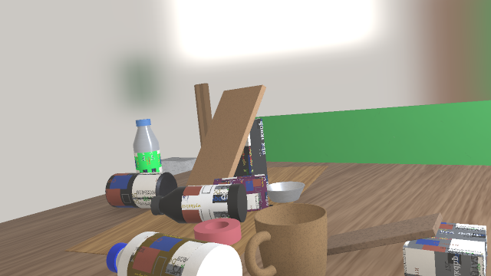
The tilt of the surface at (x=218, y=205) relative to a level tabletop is 79°.
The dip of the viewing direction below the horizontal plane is 5°.
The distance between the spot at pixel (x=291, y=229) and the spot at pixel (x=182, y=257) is 10.2 centimetres.
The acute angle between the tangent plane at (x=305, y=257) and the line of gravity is 6°.
